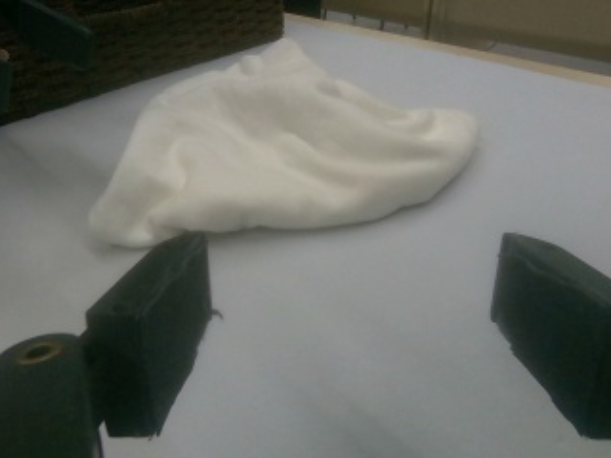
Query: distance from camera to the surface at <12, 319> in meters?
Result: 0.183
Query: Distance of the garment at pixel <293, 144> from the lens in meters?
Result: 0.241
